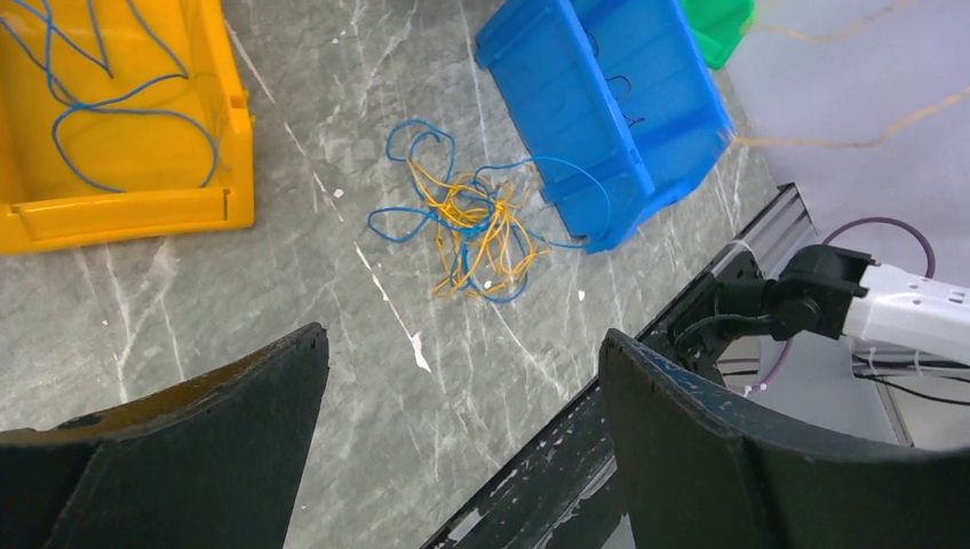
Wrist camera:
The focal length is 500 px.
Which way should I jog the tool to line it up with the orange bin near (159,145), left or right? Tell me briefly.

Left, as far as I can tell.

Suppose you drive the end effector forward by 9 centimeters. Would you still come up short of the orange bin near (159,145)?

yes

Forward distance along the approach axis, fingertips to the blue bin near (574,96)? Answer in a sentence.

I'd say 28.1 centimeters.

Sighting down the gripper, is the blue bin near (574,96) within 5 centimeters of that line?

no

